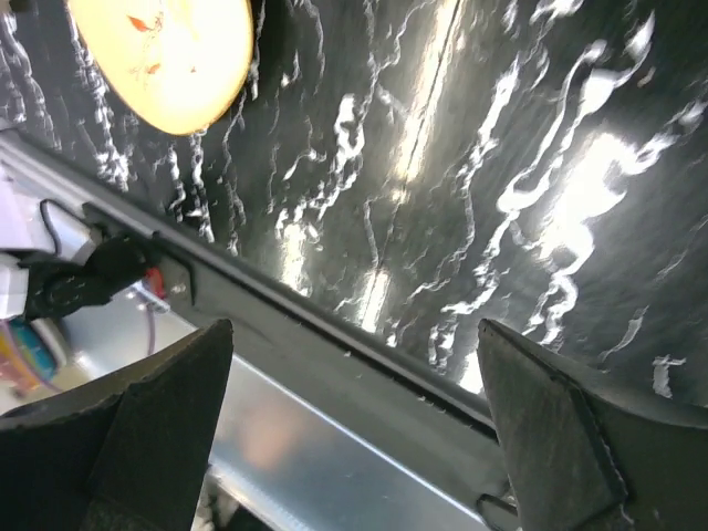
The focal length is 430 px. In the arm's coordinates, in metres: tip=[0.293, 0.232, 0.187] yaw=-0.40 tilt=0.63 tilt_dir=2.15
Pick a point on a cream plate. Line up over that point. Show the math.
Cream plate: pixel (173, 58)
Going straight down, the gripper lands at: (495, 179)
Gap right in the picture ≈ -0.287 m
Gap up in the picture ≈ 0.062 m
Picture right, in the arm's axes = (cos(yaw), sin(yaw)) = (cos(-0.40), sin(-0.40)) = (0.921, -0.389)
Picture up, in the arm's axes = (-sin(yaw), cos(yaw)) = (0.389, 0.921)
Move = gap right * picture right + gap up * picture up = -0.287 * (0.921, -0.389) + 0.062 * (0.389, 0.921) = (-0.240, 0.169) m
New position = tip + move = (0.293, 0.232) + (-0.240, 0.169) = (0.053, 0.401) m
Length of the move = sqrt((-0.240)^2 + 0.169^2) = 0.294 m
Lined up before the move (within 0.02 m)? 0.294 >= 0.02, so no
